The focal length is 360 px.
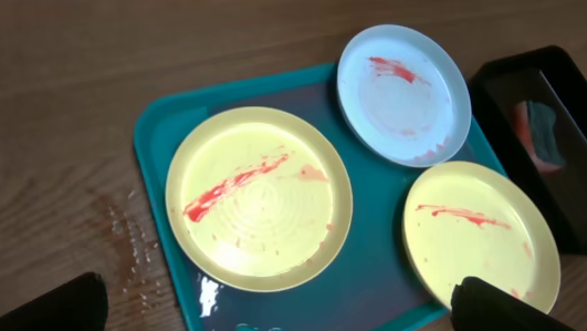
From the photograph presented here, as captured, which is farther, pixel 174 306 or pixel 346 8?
pixel 346 8

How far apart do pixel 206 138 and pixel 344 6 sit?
0.288m

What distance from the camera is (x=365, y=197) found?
15.96 inches

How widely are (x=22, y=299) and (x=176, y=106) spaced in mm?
217

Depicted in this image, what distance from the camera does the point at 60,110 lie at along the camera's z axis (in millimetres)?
345

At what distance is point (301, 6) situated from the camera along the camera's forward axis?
0.479 metres

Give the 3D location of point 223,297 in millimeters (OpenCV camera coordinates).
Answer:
(-65, 121, 328)

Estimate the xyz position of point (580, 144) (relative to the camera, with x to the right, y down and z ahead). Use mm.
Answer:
(426, -31, 542)

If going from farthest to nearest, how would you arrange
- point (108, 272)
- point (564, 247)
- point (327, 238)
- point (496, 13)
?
1. point (496, 13)
2. point (564, 247)
3. point (327, 238)
4. point (108, 272)

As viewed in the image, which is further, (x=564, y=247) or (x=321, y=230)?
(x=564, y=247)

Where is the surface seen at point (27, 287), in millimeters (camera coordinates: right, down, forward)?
(-222, 101, 288)

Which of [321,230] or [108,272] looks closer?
[108,272]

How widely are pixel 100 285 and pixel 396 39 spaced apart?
0.464m

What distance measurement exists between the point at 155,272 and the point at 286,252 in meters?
0.124

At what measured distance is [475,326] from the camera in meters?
0.087

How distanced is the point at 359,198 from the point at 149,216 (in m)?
0.221

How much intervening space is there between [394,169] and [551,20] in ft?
1.537

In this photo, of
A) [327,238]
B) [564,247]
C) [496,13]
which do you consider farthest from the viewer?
[496,13]

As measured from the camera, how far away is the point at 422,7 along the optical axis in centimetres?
55.0

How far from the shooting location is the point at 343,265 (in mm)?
372

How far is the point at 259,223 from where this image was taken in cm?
35.9

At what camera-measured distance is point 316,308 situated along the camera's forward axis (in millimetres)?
349

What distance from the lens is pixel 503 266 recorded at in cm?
41.2
